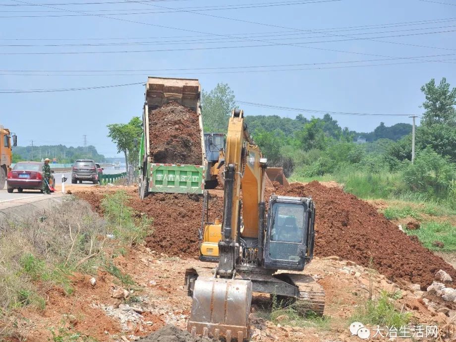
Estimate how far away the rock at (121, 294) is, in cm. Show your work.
Edges: (112, 294), (129, 294)
True span ≈ 30.0 cm
Span in the image = 129 - 112 = 17 px
Focal length ≈ 620 px
Depth = focal length * true span / span in the image = 620 * 30.0 / 17 = 1094.1 cm
